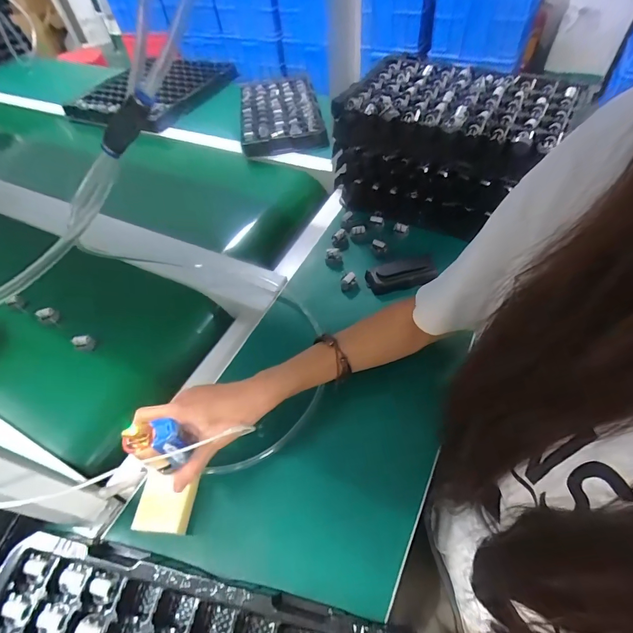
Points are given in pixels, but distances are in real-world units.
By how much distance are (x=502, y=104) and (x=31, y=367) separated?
836 mm

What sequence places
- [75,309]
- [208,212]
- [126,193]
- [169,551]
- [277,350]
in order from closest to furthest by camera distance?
[169,551]
[277,350]
[75,309]
[126,193]
[208,212]

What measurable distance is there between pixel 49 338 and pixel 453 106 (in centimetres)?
73.8

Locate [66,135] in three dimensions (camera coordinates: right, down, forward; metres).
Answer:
(-0.836, -0.605, 1.222)

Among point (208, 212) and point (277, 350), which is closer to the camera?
point (277, 350)

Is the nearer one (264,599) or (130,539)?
(264,599)

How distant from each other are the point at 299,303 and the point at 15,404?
0.468m

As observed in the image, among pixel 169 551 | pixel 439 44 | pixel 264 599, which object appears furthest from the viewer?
pixel 439 44

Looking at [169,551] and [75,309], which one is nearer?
[169,551]

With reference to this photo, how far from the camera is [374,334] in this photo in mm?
451

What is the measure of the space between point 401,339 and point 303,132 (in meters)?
0.638

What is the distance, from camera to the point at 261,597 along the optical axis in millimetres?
332

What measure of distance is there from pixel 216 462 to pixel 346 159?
20.94 inches

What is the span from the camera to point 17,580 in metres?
0.358

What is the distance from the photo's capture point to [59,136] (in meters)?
1.239

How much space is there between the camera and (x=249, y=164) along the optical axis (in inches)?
34.19

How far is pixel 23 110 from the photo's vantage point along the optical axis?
1172mm

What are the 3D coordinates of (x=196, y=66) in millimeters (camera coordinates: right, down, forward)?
(-385, -801, 1172)

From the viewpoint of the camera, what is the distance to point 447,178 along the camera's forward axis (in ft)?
1.898

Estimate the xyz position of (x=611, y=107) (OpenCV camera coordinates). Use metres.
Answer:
(0.180, -0.127, 0.224)

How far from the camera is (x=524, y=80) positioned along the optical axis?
57.6 cm

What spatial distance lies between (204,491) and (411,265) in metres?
0.431

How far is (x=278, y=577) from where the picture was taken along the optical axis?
380mm
